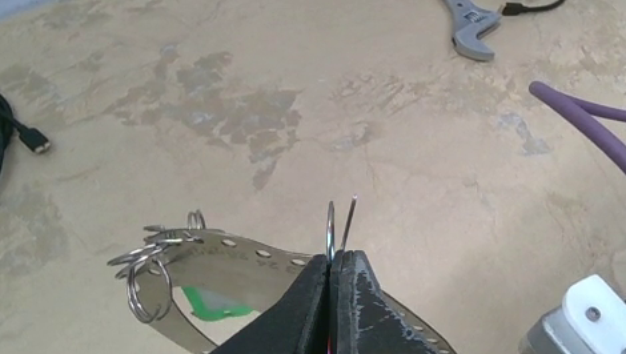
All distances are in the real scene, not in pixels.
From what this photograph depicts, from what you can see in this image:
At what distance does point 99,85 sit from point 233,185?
177 millimetres

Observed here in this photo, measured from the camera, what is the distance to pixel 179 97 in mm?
544

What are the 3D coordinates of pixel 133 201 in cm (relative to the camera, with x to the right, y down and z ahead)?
(-14.2, 1.9, 47.6)

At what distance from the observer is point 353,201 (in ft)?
1.544

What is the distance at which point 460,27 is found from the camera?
587 mm

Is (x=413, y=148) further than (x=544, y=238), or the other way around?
(x=413, y=148)

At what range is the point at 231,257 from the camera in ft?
0.494

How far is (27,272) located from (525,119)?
1.430 ft

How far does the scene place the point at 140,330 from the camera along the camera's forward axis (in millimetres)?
412

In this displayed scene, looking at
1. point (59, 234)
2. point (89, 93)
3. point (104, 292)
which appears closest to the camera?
point (104, 292)

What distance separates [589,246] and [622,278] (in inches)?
1.36

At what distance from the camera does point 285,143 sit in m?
0.510

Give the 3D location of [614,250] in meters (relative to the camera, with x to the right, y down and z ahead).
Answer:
(0.244, 0.060, 0.441)

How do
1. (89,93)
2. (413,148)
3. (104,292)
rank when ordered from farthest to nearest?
1. (89,93)
2. (413,148)
3. (104,292)

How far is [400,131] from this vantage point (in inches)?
20.38

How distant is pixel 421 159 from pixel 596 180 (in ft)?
0.510

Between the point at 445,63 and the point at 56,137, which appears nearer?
the point at 56,137

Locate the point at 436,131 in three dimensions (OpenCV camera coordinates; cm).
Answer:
(11.4, -4.2, 51.7)

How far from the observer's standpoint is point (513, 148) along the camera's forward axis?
503mm

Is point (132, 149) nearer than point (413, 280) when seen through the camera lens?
No

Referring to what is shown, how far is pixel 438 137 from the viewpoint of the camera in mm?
511

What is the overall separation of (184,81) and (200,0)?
125mm

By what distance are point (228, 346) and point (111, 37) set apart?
1.856ft
